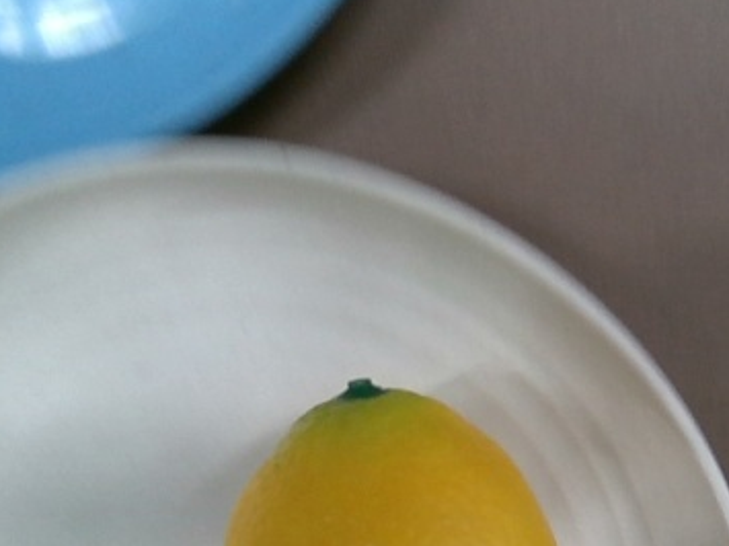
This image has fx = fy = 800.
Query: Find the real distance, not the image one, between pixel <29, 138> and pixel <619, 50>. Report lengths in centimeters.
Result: About 12.5 cm.
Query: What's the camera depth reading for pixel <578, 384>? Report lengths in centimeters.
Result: About 16.5 cm.
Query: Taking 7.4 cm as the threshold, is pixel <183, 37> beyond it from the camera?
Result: Yep.
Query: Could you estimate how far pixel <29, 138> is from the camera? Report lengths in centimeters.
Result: About 17.1 cm.
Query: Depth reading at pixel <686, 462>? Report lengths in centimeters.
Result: About 16.0 cm.
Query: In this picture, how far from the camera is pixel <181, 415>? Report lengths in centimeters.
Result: About 18.1 cm.
